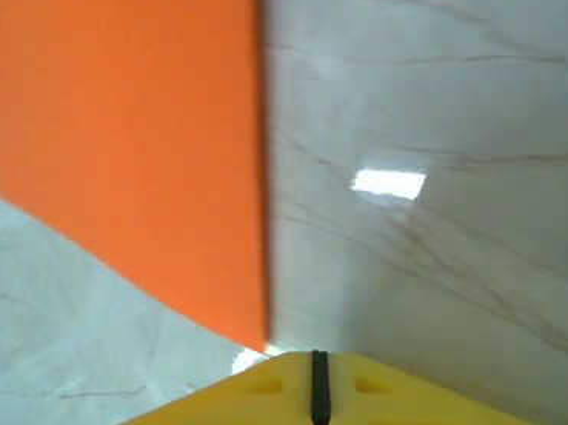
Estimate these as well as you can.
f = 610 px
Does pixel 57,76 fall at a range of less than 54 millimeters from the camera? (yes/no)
no

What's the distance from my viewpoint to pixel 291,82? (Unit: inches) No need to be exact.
3 inches

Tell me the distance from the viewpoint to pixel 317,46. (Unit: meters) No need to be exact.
0.08 meters

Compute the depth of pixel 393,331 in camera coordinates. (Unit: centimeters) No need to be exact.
9 centimeters

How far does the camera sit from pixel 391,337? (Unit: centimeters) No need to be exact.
9 centimeters

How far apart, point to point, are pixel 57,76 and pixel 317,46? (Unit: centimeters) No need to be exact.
7 centimeters

